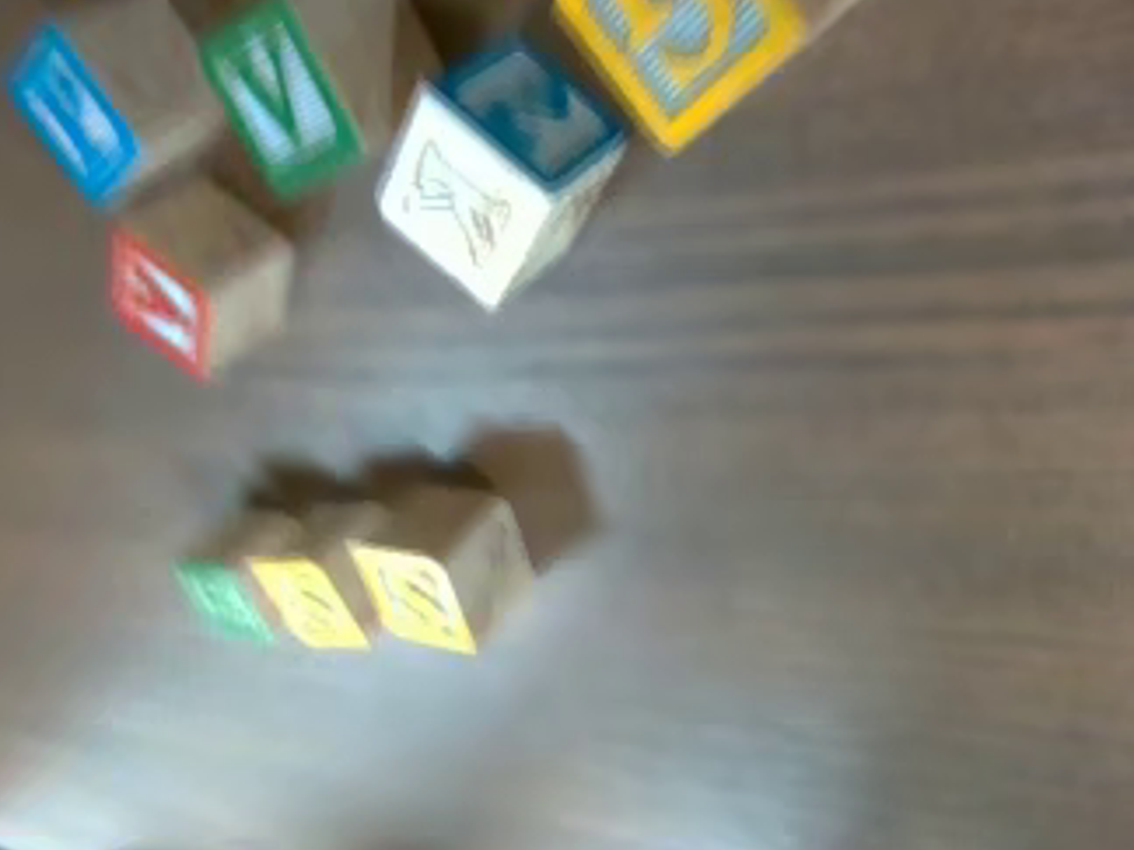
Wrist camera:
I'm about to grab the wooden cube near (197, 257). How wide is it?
4.8 cm

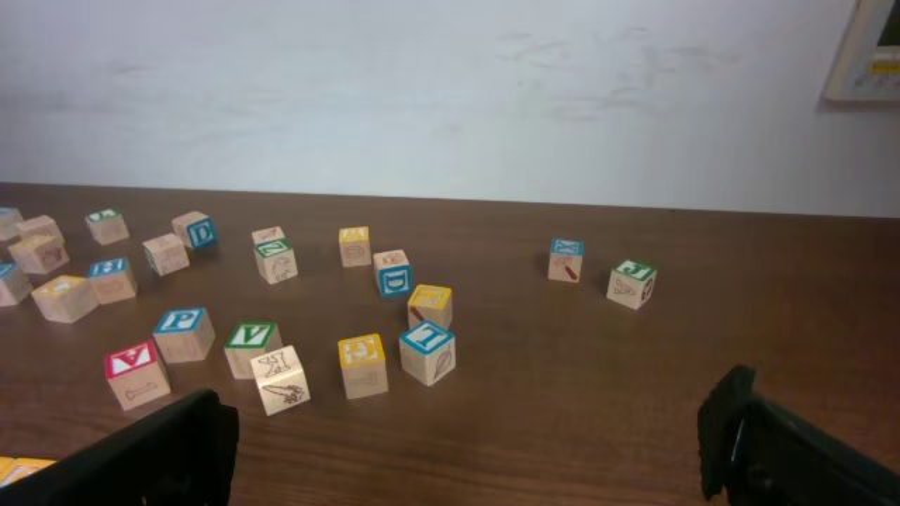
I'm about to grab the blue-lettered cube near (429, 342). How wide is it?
4.3 cm

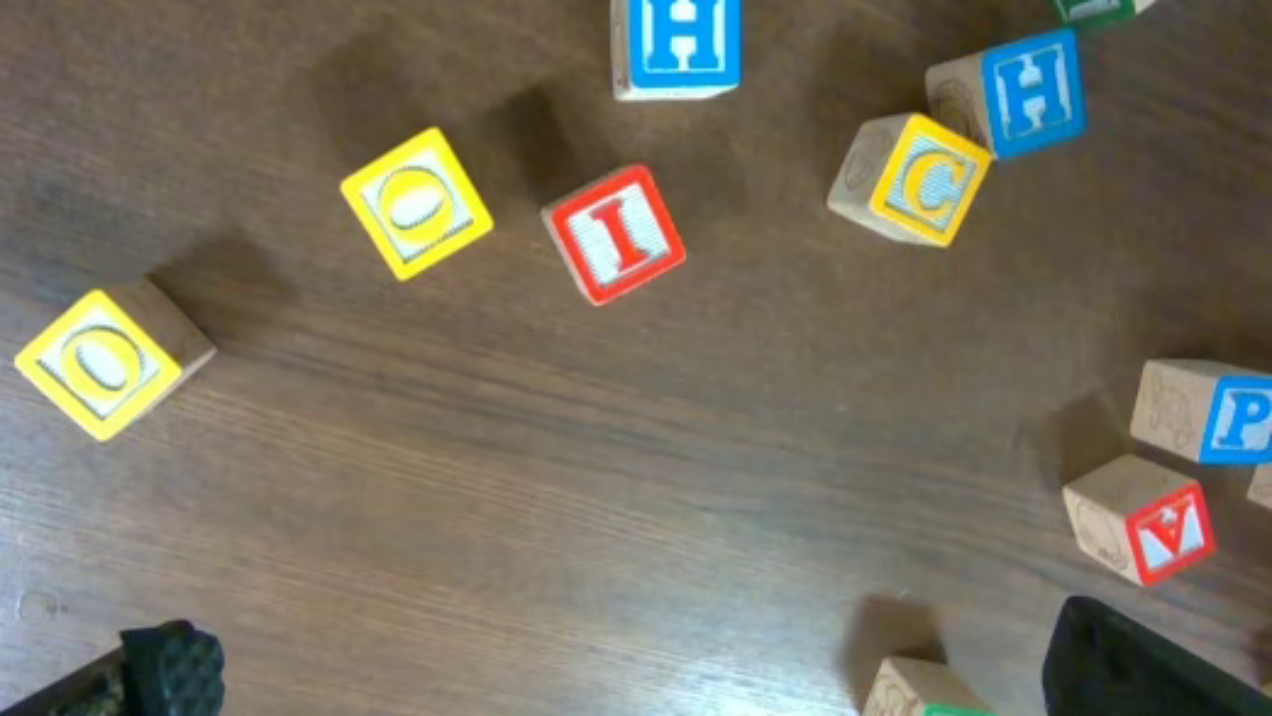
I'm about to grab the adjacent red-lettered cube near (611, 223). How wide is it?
3.1 cm

